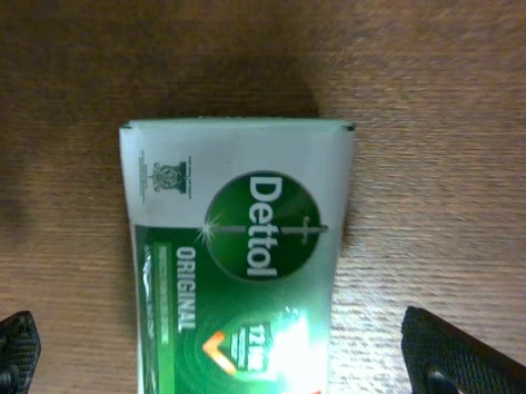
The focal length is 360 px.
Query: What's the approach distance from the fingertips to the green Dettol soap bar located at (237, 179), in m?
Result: Along where the gripper points, the separation between its tips and the green Dettol soap bar located at (237, 179) is 0.008 m.
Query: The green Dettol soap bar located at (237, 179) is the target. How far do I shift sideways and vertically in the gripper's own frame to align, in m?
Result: Aligning the claw with the green Dettol soap bar located at (237, 179) in the end effector's frame takes 0.007 m right and 0.040 m up.
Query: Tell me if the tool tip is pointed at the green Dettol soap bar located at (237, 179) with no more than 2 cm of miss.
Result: no
